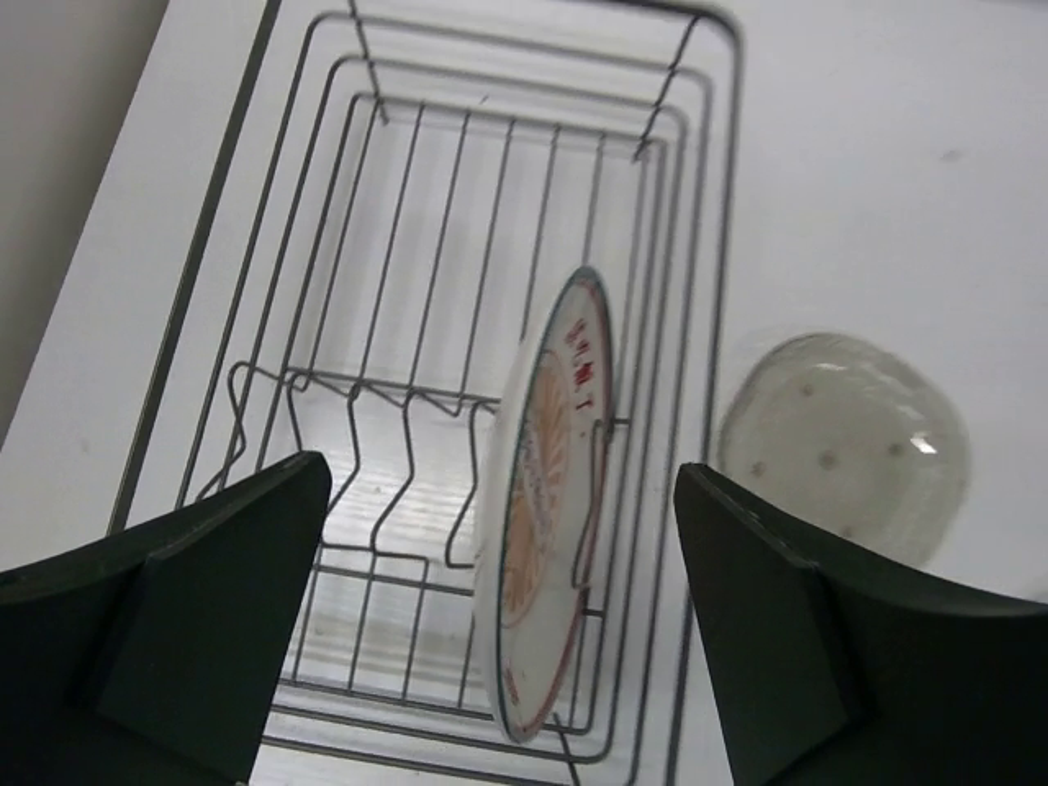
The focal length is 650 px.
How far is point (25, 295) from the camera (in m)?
0.404
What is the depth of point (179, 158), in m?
0.429
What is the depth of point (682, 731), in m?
0.360
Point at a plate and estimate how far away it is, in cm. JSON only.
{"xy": [541, 492], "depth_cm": 29.4}
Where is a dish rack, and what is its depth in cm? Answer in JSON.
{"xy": [420, 167], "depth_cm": 43.3}
